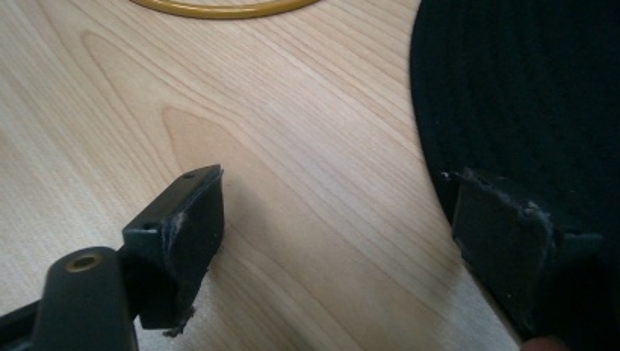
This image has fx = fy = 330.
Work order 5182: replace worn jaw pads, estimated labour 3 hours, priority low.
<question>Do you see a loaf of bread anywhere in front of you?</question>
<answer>No, there is no bread in view.</answer>
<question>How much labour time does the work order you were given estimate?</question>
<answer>3 hours</answer>
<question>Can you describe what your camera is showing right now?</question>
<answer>Two dark gripper jaws are held over a light wood-grain surface, with a round-edged black item on the right and part of a yellow curved object at the top.</answer>
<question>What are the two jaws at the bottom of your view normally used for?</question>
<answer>Gripping and holding objects</answer>
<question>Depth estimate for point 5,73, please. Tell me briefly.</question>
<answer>Looks like 5.2 inches.</answer>
